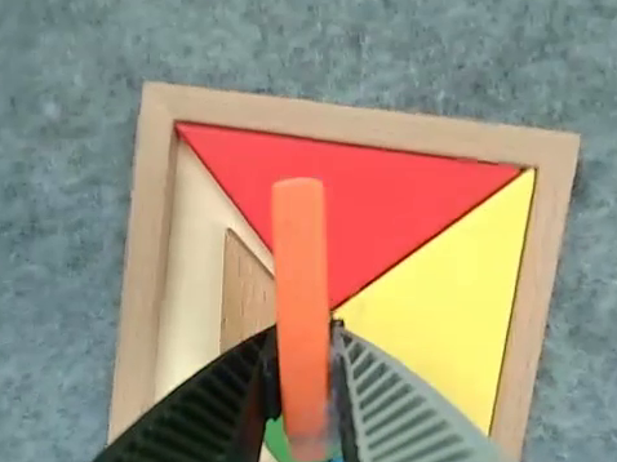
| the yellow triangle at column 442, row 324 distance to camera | 0.161 meters. |
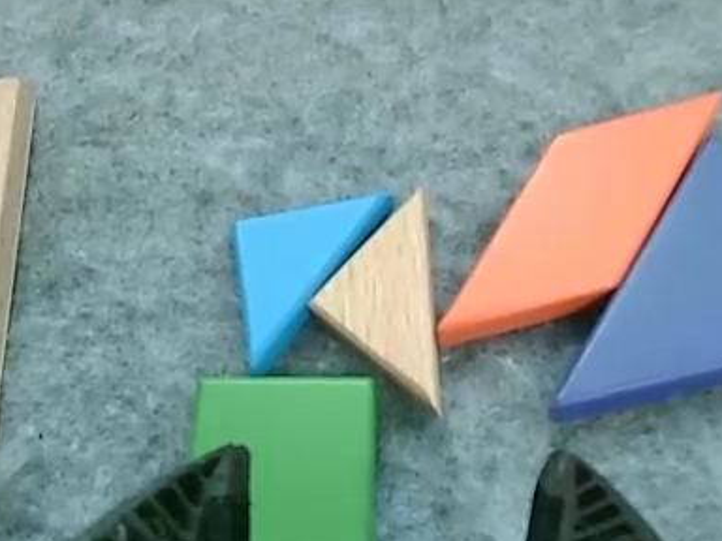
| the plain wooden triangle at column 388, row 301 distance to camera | 0.163 meters. |
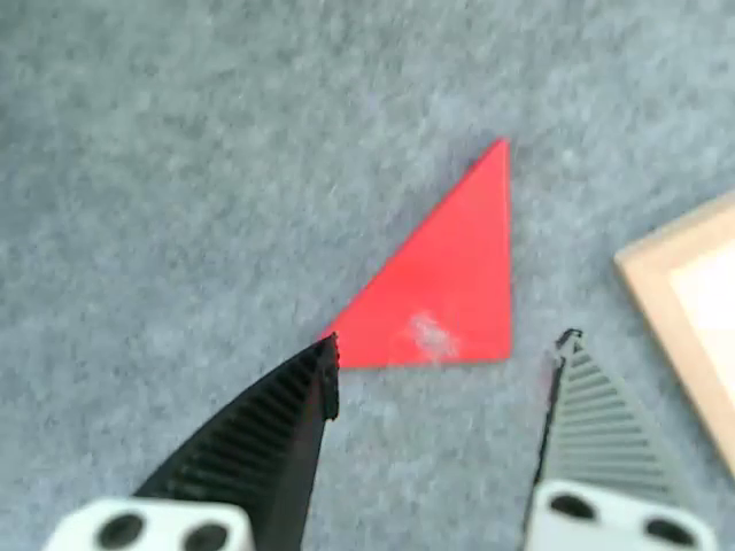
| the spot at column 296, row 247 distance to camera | 0.156 meters. |
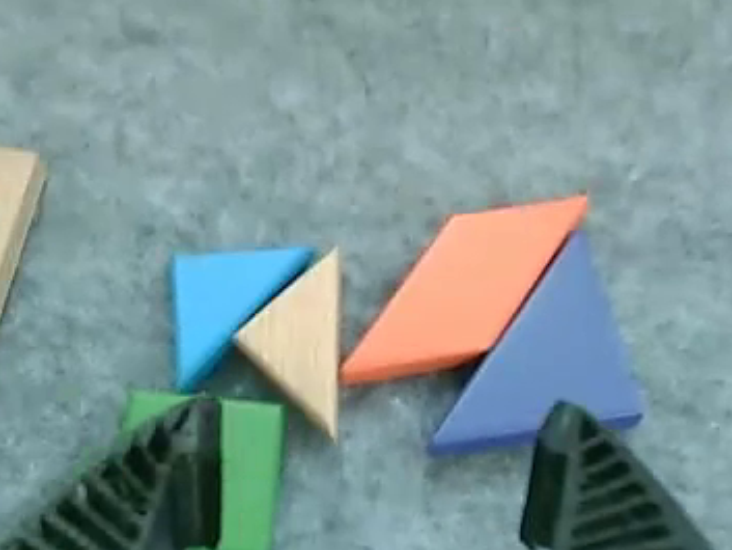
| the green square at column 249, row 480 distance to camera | 0.197 meters. |
